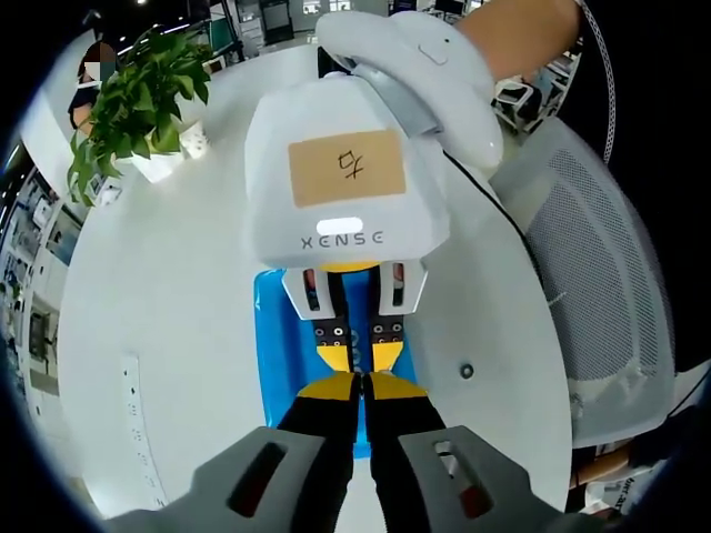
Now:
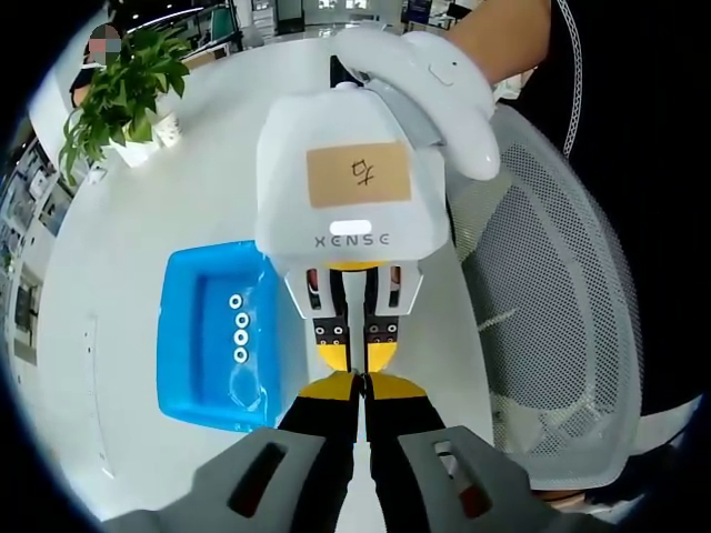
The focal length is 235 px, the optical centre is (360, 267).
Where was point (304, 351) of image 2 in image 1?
[418, 356]
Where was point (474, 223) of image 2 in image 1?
[528, 220]
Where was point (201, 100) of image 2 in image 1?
[221, 110]
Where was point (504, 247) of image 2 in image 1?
[557, 239]
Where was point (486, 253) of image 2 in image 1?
[542, 246]
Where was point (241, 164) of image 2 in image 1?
hidden
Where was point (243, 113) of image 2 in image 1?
hidden
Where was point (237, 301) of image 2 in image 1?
hidden
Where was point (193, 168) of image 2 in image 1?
[234, 178]
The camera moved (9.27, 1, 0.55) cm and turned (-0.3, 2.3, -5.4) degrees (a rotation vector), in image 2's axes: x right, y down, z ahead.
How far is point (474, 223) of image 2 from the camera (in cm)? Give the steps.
Match in image 1: (528, 220)
Lens distortion: too large to triangulate
Depth ~ 28.5 cm
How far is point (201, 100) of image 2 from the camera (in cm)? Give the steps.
Match in image 1: (221, 110)
Lens distortion: too large to triangulate
Depth ~ 46.7 cm
